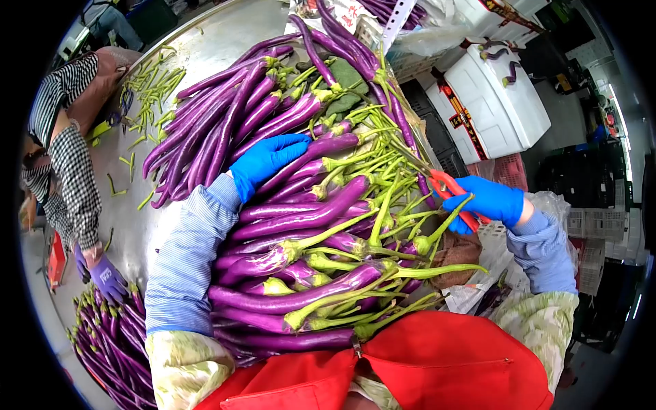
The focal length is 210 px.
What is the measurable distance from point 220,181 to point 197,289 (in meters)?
0.149

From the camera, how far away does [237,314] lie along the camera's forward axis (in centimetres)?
23.2

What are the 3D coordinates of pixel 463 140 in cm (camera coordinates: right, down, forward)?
(62.0, -31.8, 87.3)

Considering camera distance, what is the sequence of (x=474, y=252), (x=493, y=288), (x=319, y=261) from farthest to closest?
(x=493, y=288) → (x=474, y=252) → (x=319, y=261)

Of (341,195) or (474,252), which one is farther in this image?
(474,252)

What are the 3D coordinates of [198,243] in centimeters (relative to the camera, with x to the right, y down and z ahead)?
(-17.8, 5.0, 22.2)

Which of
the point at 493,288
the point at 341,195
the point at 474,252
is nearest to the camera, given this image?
the point at 341,195

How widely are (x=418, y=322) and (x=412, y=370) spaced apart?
13.8 centimetres

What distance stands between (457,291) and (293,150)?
455mm

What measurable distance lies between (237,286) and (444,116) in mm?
1106

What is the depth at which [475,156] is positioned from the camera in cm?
83.2

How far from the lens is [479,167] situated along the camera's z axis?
40.87 inches

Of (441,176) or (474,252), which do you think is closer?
(441,176)

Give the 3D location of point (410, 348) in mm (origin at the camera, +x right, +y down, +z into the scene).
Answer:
(81, 160, 183)

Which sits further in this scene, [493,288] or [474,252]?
[493,288]

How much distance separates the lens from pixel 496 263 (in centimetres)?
39.1

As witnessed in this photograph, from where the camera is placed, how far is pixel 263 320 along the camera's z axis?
204mm

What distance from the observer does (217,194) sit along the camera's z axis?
24.5cm

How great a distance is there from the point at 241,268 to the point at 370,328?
0.172m

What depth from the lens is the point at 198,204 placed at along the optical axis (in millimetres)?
232

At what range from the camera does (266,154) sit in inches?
11.29

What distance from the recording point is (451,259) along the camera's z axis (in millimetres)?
398

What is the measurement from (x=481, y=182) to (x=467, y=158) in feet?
2.703
